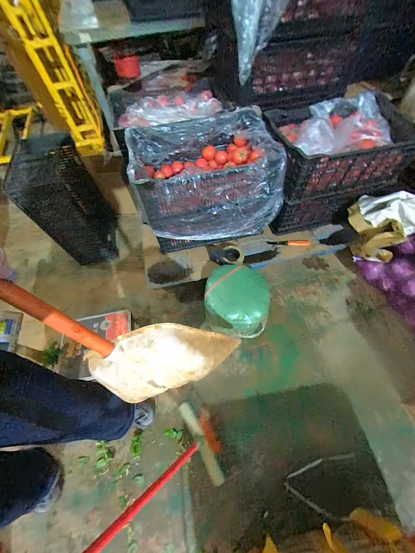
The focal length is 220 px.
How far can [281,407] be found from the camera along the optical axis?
3.271 ft

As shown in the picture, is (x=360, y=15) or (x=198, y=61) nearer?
(x=360, y=15)

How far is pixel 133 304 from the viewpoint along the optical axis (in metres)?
1.269

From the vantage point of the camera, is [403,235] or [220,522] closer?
[220,522]

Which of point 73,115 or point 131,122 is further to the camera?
point 73,115

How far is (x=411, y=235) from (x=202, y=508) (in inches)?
56.43

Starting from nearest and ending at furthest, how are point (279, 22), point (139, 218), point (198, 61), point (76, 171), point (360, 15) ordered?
1. point (279, 22)
2. point (360, 15)
3. point (76, 171)
4. point (139, 218)
5. point (198, 61)

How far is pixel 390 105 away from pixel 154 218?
4.499 ft

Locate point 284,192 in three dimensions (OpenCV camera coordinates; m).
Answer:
(0.340, -0.372, 0.965)

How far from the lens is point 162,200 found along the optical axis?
35.70 inches

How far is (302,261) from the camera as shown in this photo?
4.484 ft

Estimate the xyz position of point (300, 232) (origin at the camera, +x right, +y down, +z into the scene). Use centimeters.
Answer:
(52.2, -25.0, 123.4)

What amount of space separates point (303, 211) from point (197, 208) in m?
0.553

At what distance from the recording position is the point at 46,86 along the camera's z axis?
1.277 m

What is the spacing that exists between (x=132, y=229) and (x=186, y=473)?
4.600ft

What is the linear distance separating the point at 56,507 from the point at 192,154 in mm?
1590

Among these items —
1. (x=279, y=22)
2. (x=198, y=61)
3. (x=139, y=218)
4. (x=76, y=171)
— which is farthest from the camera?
(x=198, y=61)

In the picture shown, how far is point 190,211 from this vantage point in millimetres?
984

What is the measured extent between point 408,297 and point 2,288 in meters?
1.463

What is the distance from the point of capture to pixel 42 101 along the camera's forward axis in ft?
4.524

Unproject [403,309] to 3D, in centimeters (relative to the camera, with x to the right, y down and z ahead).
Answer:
(94.0, 15.8, 104.7)

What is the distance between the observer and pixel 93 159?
1367 millimetres

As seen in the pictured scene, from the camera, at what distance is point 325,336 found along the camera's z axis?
111.1 cm
